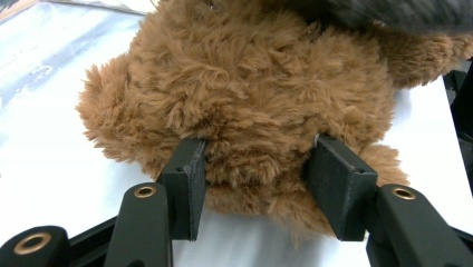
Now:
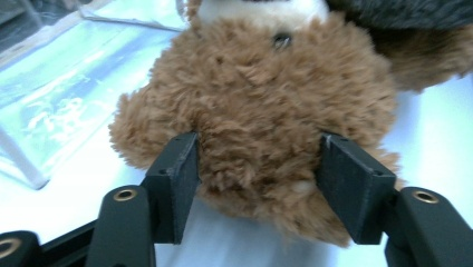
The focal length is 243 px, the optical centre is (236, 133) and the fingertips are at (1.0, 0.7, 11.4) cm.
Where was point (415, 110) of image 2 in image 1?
[408, 104]
